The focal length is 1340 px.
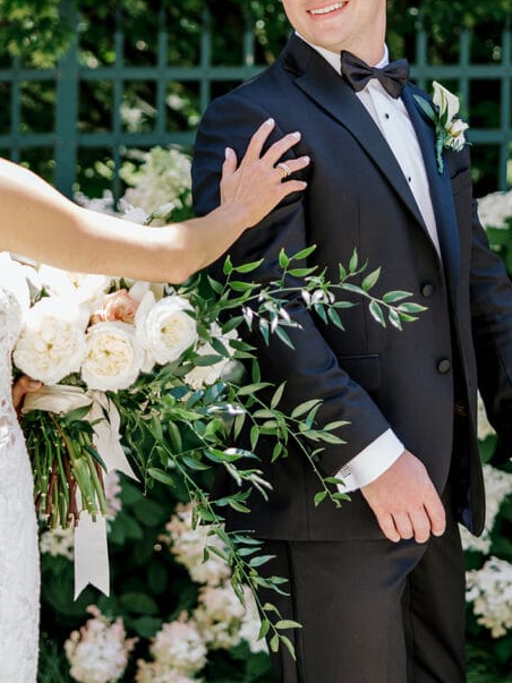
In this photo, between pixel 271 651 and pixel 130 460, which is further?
pixel 130 460

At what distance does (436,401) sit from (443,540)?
392 millimetres

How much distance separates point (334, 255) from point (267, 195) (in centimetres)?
27

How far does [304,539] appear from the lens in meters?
2.71

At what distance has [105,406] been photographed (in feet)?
8.64

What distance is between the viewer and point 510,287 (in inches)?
125

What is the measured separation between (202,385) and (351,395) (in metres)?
0.29

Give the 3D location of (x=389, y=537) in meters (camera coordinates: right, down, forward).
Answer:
(0.26, 0.38, 2.63)

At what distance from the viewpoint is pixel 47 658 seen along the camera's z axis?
14.2ft

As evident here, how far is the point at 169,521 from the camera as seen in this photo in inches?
175

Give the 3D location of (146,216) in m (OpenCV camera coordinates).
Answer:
(-0.23, -0.26, 2.78)

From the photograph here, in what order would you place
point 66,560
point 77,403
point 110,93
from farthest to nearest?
point 110,93, point 66,560, point 77,403

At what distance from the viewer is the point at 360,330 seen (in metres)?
2.72

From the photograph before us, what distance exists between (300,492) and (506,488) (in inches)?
71.9

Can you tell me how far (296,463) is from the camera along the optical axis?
2.72 m

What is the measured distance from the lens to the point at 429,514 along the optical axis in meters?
2.64

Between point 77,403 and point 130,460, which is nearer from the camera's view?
point 77,403

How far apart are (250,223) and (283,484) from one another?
0.59m

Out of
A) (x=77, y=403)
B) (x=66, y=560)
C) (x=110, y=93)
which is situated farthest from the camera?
(x=110, y=93)

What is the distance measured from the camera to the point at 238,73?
5.27 metres

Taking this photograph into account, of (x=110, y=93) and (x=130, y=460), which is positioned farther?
(x=110, y=93)

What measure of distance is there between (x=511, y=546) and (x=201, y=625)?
1.04 meters

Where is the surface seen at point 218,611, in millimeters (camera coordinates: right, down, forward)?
(-122, 861, 4302)
